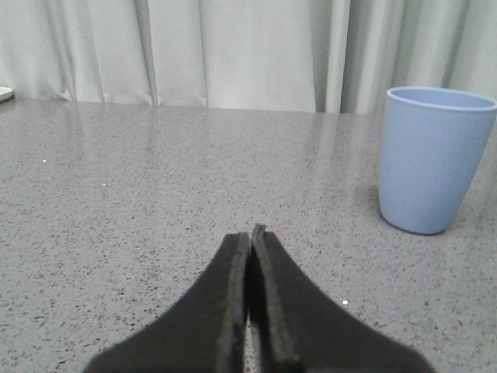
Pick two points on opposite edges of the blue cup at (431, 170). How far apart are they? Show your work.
Real size: about 12.2 cm
Endpoints: (423, 233), (443, 88)
Size in pixels = sqrt((443 - 423)^2 + (233 - 88)^2) = 146 px
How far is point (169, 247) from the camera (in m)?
0.277
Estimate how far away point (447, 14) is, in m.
0.628
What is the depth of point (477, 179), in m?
0.428
